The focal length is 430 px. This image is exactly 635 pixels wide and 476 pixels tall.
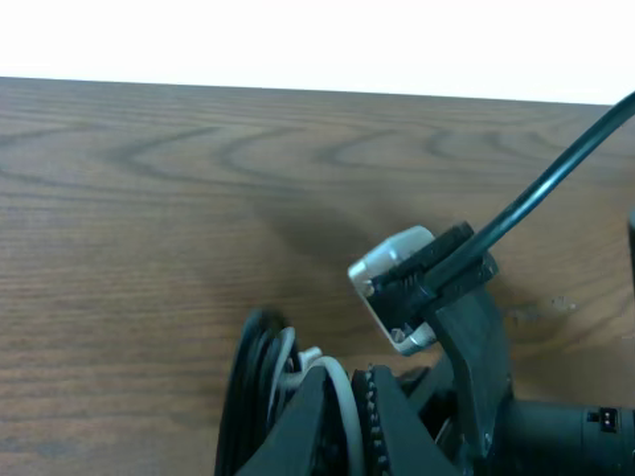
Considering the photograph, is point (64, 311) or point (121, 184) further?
point (121, 184)

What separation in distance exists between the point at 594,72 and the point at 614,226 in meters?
0.234

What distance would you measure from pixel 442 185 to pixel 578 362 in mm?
226

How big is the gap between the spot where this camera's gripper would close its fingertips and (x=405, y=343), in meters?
0.063

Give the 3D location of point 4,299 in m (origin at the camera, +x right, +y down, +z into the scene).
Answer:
(-0.227, 0.045, 0.328)

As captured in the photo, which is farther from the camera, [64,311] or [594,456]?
[64,311]

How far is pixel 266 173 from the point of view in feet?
1.428

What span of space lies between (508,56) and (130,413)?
0.554 meters

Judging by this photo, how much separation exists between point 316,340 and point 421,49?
1.164 ft

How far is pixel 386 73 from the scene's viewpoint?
514 mm

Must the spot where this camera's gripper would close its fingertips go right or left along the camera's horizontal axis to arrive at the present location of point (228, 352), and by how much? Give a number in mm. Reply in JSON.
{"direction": "left", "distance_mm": 74}

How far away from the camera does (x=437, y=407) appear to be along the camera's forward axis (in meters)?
0.169

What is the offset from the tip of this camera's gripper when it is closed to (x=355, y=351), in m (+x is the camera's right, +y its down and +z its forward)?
(0.026, 0.060, 0.262)

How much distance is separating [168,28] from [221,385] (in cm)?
33.2

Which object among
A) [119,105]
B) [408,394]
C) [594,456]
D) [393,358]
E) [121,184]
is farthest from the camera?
[119,105]

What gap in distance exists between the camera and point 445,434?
0.158 meters

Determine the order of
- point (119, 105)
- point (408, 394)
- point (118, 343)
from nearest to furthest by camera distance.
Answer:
1. point (408, 394)
2. point (118, 343)
3. point (119, 105)

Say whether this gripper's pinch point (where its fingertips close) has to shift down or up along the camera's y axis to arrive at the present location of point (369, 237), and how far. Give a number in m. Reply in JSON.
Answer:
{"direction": "up", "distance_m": 0.035}

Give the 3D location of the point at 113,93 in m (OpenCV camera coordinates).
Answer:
(-0.206, -0.147, 0.449)

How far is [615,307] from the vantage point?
0.434 meters

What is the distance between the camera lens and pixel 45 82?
43.9 cm

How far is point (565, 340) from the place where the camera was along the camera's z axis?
1.317 feet

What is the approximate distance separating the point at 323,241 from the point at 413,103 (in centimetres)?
24.7

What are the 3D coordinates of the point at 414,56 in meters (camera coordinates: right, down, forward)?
(0.115, -0.214, 0.498)

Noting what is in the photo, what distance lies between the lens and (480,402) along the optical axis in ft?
0.488

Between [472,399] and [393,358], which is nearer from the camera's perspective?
[472,399]

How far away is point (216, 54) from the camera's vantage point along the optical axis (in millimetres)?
453
